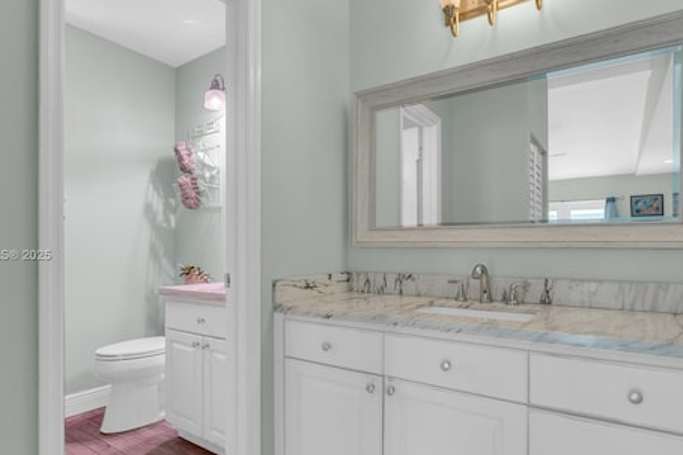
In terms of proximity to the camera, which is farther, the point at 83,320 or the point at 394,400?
the point at 83,320

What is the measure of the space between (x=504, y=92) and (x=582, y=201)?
0.60 m

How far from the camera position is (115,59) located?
305 centimetres

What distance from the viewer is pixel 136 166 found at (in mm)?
3110

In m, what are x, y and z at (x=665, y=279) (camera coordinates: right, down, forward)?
(1.19, 0.19, 1.47)

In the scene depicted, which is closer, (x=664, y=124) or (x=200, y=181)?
(x=664, y=124)

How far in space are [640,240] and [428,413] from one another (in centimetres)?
102

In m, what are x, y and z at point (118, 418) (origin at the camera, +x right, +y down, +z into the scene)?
(-1.35, 1.15, 2.35)

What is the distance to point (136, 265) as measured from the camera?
3066 mm

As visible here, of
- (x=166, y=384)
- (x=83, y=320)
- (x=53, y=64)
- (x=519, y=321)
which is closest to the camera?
(x=53, y=64)

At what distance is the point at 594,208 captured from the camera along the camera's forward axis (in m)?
1.62

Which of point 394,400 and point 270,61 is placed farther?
point 270,61

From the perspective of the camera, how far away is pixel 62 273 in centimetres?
108

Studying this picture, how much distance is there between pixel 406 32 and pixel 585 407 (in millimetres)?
1843

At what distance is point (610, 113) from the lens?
5.39 feet

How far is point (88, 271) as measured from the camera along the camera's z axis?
278cm

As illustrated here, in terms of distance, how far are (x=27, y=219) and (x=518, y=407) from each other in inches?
56.6

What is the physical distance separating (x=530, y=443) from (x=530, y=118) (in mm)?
1324

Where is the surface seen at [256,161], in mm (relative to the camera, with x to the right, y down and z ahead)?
(-352, -264, 1696)

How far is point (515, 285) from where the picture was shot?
1719 millimetres

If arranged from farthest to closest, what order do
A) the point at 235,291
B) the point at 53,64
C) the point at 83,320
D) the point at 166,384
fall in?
the point at 83,320 → the point at 166,384 → the point at 235,291 → the point at 53,64

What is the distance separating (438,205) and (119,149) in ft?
7.78

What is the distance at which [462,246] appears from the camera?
1915mm
